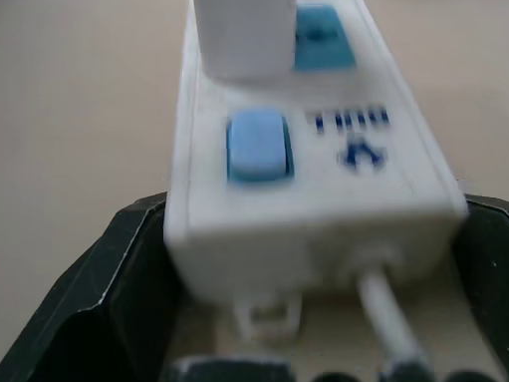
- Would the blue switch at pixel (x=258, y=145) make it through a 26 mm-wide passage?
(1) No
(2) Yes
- (2) Yes
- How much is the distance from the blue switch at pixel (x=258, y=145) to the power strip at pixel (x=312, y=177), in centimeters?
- 1.2 cm.
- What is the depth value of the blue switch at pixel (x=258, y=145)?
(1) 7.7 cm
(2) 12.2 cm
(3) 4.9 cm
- (1) 7.7 cm
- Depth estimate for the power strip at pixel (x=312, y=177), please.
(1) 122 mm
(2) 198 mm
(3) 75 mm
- (3) 75 mm
